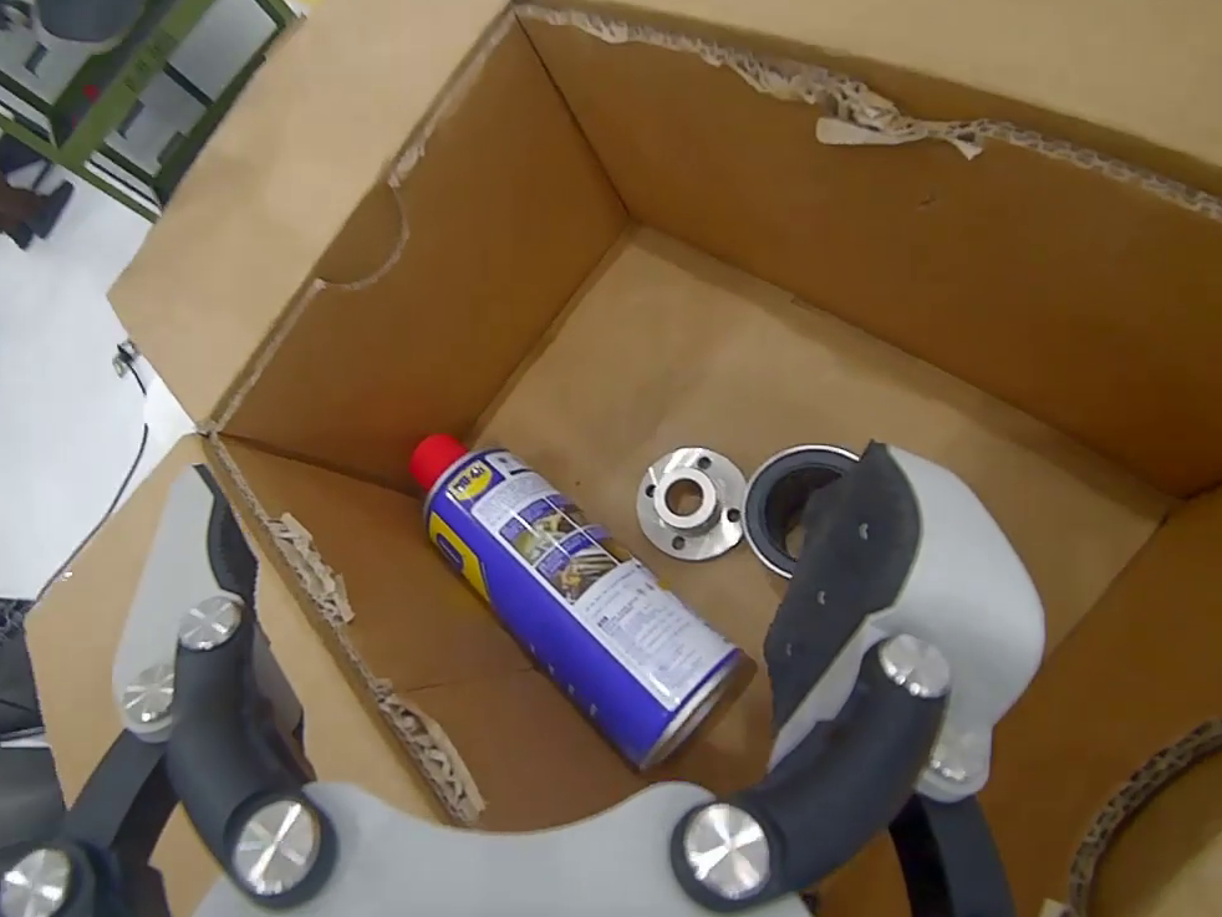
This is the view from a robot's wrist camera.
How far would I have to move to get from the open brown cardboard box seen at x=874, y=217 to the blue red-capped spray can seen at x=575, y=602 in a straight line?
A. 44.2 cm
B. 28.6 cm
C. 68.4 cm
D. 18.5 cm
D. 18.5 cm
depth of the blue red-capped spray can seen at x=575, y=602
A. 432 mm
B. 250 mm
B. 250 mm
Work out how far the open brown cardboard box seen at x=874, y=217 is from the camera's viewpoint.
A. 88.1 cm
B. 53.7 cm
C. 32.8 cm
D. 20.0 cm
D. 20.0 cm
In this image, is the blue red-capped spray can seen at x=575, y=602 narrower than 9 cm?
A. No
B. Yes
B. Yes
